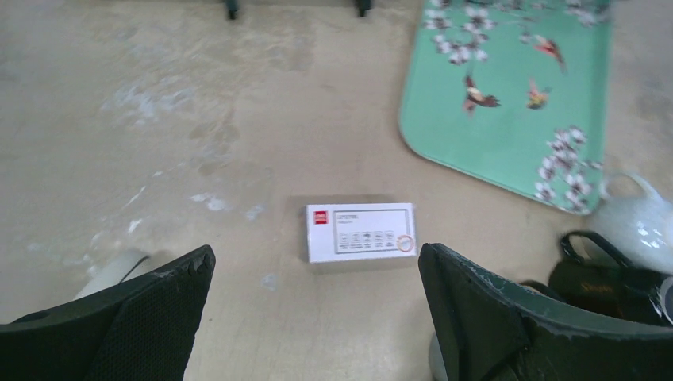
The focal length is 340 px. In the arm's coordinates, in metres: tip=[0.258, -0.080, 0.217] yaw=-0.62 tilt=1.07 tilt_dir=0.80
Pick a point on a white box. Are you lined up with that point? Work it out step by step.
White box: pixel (356, 230)
Spot straight below the gripper: (274, 260)
Offset right in the image ≈ 0.073 m
Offset up in the image ≈ 0.030 m
Image right, in the arm's axes = (cos(yaw), sin(yaw)) = (cos(-0.62), sin(-0.62)) = (0.814, -0.581)
Image up, in the arm's axes = (-sin(yaw), cos(yaw)) = (0.581, 0.814)
Move = offset right · image right + offset up · image up = 0.073 · (0.814, -0.581) + 0.030 · (0.581, 0.814) = (0.077, -0.018) m
Target = tip + move = (0.258, -0.080) + (0.077, -0.018) = (0.335, -0.098) m
Distance to move = √(0.077² + (-0.018)²) = 0.079 m
Lined up (within 0.02 m)? 0.079 ≥ 0.02, so no
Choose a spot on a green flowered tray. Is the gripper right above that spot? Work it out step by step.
Green flowered tray: pixel (503, 110)
Spot straight below the gripper: (274, 260)
Offset right in the image ≈ 0.288 m
Offset up in the image ≈ 0.199 m
Image right, in the arm's axes = (cos(yaw), sin(yaw)) = (cos(-0.62), sin(-0.62)) = (0.814, -0.581)
Image up, in the arm's axes = (-sin(yaw), cos(yaw)) = (0.581, 0.814)
Move = offset right · image right + offset up · image up = 0.288 · (0.814, -0.581) + 0.199 · (0.581, 0.814) = (0.350, -0.005) m
Target = tip + move = (0.258, -0.080) + (0.350, -0.005) = (0.608, -0.085) m
Distance to move = √(0.350² + (-0.005)²) = 0.350 m
Lined up (within 0.02 m)? 0.350 ≥ 0.02, so no
